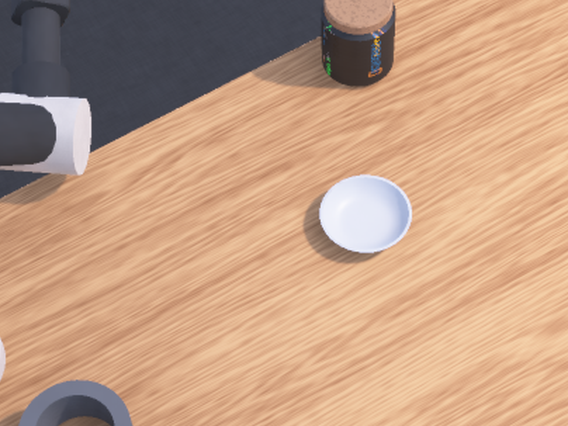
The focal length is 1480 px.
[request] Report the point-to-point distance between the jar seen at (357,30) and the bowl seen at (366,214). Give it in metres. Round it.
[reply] 0.2 m.
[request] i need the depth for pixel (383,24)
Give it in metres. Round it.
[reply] 1.6 m.
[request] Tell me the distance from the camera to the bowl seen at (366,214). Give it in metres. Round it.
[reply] 1.6 m.
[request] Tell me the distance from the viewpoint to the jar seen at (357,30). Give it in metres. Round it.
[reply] 1.6 m.
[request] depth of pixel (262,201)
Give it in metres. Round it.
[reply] 1.6 m.
